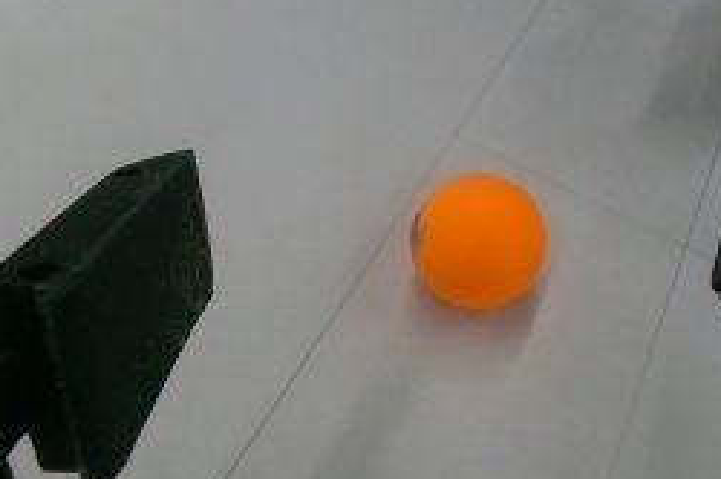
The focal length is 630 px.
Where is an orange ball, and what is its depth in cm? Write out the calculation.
Location: (480, 229)
Endpoints: (413, 240), (546, 240)
Size in the image = 546 - 413 = 133 px
Actual size ≈ 3.8 cm
Distance = focal length × actual size / size in the image = 630 × 3.8 / 133 = 18.0 cm
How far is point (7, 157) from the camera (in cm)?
20.7
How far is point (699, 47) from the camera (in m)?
0.28
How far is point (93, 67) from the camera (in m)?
0.23
